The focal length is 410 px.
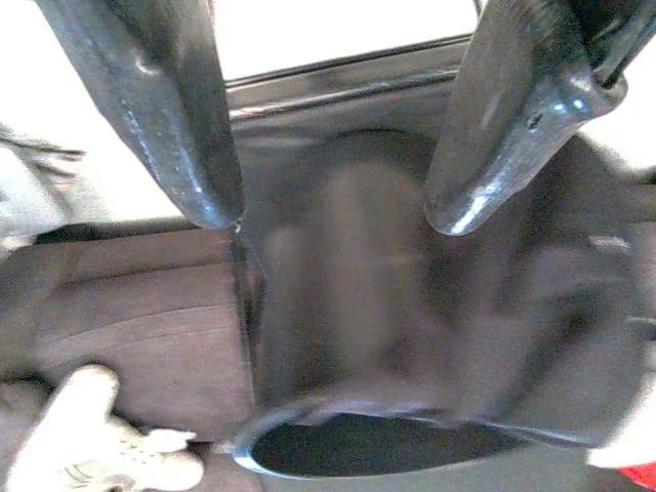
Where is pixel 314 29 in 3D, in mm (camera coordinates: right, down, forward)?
(-26, -415, 754)

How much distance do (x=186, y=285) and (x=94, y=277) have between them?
25.6cm

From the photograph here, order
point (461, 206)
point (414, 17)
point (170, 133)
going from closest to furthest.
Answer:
point (170, 133) → point (461, 206) → point (414, 17)

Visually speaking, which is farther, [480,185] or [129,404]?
[129,404]

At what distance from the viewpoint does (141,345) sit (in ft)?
2.582

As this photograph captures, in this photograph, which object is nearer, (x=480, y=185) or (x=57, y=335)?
(x=480, y=185)

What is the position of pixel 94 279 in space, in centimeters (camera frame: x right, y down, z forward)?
(-54.9, 6.6, 94.8)

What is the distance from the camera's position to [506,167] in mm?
68

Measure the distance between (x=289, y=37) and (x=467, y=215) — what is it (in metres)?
0.787

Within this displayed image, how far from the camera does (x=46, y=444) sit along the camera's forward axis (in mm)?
722

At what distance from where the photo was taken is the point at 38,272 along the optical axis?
0.959 metres

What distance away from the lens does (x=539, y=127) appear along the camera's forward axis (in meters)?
0.061

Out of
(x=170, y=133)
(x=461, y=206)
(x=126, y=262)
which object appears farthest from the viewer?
(x=126, y=262)

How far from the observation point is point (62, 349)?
0.809m

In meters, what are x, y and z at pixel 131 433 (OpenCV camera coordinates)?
(-0.406, 0.376, 0.832)

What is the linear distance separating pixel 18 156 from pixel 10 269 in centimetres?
27.0

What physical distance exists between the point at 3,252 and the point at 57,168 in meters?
0.257

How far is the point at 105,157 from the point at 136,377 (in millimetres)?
495

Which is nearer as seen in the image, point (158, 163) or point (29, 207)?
point (158, 163)

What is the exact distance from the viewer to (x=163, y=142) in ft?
0.206

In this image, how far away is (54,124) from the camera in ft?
2.784

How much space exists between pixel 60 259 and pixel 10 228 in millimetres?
132

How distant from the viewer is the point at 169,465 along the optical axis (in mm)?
945
